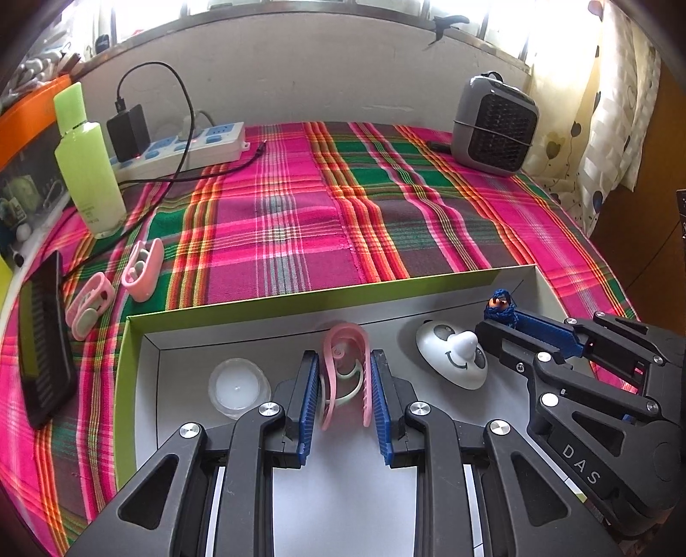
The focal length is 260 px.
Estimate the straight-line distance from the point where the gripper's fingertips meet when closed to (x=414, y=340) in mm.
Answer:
42

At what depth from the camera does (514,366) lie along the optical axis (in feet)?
0.34

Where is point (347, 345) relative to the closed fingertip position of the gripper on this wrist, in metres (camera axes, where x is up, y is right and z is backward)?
(0.010, 0.002, 0.009)

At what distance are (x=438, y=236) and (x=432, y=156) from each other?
17.5 cm

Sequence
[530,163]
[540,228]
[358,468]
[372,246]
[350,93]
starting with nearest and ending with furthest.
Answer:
[358,468] < [372,246] < [540,228] < [350,93] < [530,163]

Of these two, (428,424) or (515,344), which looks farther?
(515,344)

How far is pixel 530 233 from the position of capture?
0.23 meters

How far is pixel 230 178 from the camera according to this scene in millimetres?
228

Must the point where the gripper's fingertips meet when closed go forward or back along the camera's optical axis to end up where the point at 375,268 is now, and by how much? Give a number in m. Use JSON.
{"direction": "forward", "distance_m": 0.041}

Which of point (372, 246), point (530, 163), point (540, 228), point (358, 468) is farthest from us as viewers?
point (530, 163)

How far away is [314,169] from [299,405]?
23.2 cm

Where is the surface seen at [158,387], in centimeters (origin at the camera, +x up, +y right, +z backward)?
(-5.1, -9.8, -10.9)

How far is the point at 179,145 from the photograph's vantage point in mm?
231

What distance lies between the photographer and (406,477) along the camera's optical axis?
9.8 cm

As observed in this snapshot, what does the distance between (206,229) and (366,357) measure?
0.507 feet

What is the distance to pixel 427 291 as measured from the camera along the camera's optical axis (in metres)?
0.13

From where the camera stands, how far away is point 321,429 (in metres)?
0.11

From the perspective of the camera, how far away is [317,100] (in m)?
0.37

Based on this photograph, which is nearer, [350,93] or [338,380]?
[338,380]

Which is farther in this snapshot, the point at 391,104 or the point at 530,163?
the point at 530,163

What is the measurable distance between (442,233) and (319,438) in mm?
175

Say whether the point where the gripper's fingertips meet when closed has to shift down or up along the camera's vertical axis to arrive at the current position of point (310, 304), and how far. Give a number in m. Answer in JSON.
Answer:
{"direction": "up", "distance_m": 0.029}

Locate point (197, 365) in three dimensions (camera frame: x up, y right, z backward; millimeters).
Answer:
(-39, -77, -120)

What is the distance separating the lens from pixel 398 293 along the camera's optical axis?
12.7 cm

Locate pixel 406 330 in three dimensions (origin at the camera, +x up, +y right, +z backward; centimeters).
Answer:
(-2.2, 3.6, -14.4)

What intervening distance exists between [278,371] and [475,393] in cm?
10.7

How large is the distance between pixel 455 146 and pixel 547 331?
271 millimetres
